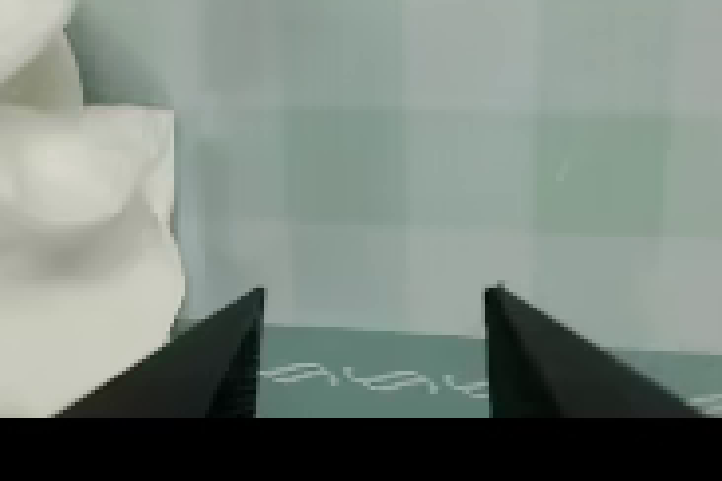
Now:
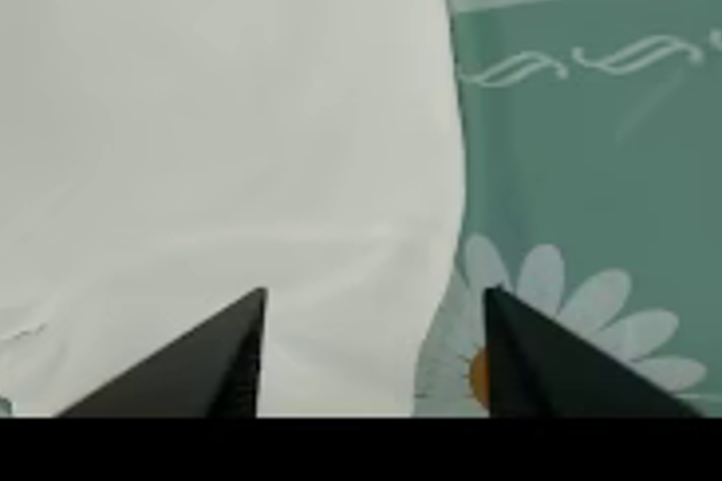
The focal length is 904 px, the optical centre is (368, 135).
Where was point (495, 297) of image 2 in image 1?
on the gripper
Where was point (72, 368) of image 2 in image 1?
out of view
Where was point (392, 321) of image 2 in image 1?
out of view
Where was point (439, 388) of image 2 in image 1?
out of view
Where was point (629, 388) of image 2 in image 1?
on the gripper
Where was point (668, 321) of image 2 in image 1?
out of view
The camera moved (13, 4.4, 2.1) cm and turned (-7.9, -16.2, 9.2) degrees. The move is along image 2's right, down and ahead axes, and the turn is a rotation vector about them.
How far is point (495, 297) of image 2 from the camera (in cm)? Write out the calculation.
Same point in image 1: it moves with the camera, so can't triangulate
Estimated depth ≈ 18.7 cm
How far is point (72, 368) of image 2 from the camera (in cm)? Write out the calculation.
Same point in image 1: out of view, so can't triangulate
Estimated depth ≈ 42.7 cm
